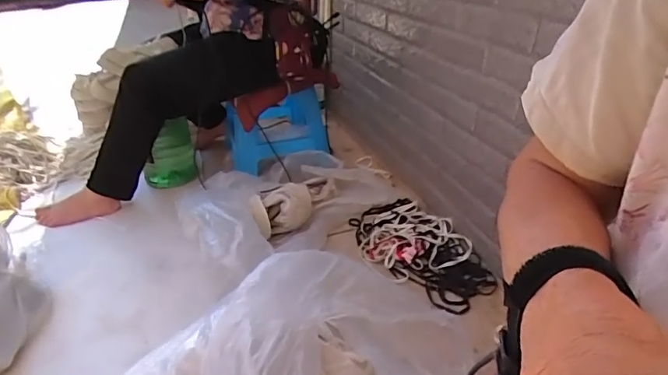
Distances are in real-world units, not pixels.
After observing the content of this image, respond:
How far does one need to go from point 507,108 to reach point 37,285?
1022 millimetres

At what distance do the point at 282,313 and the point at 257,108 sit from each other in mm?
910

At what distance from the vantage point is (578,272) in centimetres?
20.3

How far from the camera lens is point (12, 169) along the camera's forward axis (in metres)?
1.459

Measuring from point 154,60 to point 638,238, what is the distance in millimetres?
1242

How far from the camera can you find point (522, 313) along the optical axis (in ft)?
0.708

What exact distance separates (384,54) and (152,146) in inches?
30.57

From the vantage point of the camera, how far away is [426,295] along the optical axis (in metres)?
0.994

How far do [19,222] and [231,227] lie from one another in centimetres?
76.6

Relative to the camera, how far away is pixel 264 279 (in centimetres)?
61.0

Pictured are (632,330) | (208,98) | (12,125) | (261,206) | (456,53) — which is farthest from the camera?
(12,125)

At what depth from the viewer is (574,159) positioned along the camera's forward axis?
27.0 centimetres

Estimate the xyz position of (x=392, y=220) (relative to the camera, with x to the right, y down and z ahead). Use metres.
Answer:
(0.156, 0.088, 1.251)

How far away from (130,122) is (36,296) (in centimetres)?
58.1

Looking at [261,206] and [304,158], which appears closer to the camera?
[261,206]

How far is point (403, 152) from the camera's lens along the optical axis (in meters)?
1.429

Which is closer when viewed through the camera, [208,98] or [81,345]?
[81,345]

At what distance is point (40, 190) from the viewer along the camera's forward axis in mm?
1473

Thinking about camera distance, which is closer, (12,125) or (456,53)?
(456,53)

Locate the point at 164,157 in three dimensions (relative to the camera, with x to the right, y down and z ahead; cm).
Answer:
(-52.4, -9.3, 146.0)

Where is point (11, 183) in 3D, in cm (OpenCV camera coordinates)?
(-98.7, -1.3, 144.3)

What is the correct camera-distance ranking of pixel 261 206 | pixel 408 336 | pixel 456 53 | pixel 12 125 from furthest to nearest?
pixel 12 125 > pixel 261 206 > pixel 456 53 > pixel 408 336

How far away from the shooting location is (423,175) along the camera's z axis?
51.00 inches
